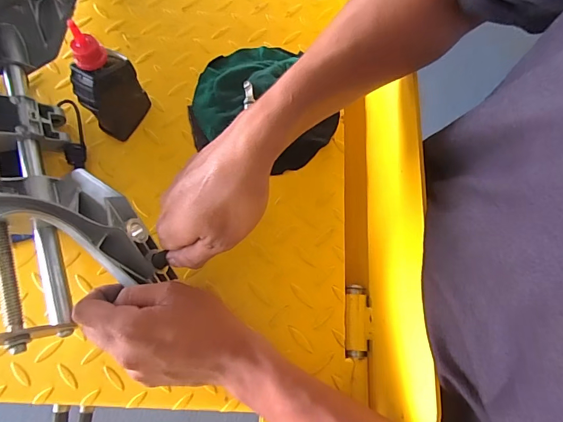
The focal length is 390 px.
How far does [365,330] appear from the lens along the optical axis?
38.2 cm

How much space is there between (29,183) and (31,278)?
0.317 feet

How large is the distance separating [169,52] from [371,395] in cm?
43.4

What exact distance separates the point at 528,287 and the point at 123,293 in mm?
295

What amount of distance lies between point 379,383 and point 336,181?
20.5 centimetres

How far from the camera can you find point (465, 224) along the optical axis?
0.273 m

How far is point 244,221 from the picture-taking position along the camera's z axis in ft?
0.975

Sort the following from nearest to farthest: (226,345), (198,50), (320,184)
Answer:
(226,345)
(320,184)
(198,50)

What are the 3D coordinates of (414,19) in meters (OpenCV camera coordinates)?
(0.109, -0.157, 0.317)

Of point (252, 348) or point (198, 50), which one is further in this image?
point (198, 50)

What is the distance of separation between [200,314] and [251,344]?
50mm

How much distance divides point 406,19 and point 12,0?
0.380 meters

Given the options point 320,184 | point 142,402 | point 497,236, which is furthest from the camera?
point 320,184

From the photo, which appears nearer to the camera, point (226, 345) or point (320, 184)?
point (226, 345)

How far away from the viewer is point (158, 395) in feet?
1.177

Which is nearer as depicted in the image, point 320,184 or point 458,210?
point 458,210

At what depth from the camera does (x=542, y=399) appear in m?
0.201

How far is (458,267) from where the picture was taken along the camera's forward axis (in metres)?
0.273

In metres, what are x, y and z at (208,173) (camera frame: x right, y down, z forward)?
(-0.054, -0.028, 0.286)

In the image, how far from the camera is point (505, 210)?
0.238 m

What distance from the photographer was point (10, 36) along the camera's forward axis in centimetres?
40.3

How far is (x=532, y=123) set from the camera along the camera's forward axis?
215 mm

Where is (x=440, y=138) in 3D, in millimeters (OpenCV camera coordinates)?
(136, -62, 330)
